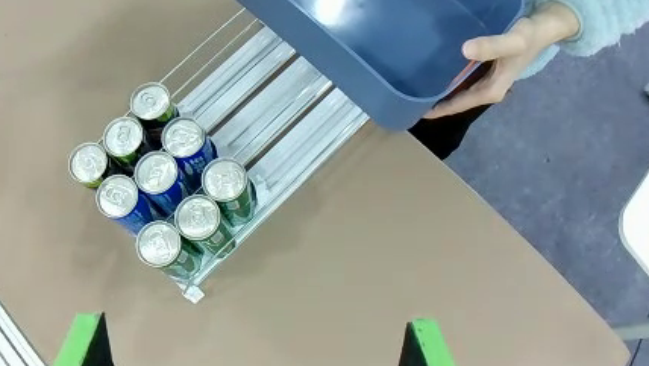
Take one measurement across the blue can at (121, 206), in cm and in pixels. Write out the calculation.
Physical span ~ 4.6 cm
Edges: (110, 216), (141, 191)
Apparent span = sqrt((141 - 110)**2 + (216 - 191)**2) = 40 px
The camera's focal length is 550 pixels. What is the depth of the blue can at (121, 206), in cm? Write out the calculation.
Depth = focal length * physical span / apparent span = 550 * 4.6 / 40 = 63.2 cm
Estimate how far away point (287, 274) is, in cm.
71.4
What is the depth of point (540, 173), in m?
1.63
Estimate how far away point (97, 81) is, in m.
0.83
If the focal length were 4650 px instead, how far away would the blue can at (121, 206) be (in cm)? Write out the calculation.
Depth = focal length * physical span / apparent span = 4650 * 4.6 / 40 = 534.8 cm
